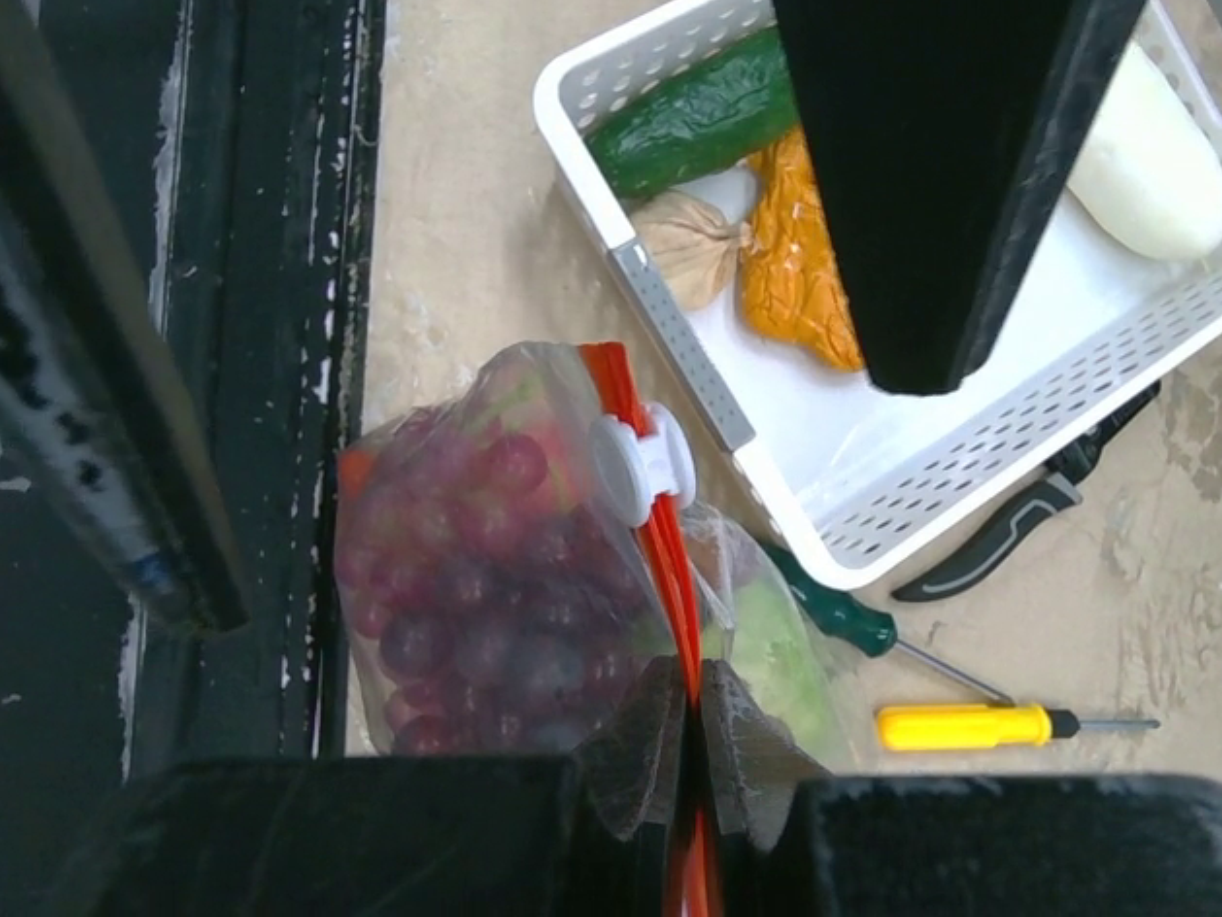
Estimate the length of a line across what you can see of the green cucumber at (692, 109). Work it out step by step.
Physical size ≈ 3.9 cm
Edges: (675, 76), (723, 167)
Size in pixels = √((723 - 675)² + (167 - 76)²) = 103 px
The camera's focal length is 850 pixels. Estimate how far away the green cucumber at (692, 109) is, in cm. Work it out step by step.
Depth = focal length · physical size / size in pixels = 850 · 3.9 / 103 = 32.2 cm
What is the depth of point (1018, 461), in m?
0.32
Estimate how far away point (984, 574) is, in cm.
38.7
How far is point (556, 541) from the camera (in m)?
0.22
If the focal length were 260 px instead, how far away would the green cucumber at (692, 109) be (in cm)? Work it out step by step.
Depth = focal length · physical size / size in pixels = 260 · 3.9 / 103 = 9.8 cm
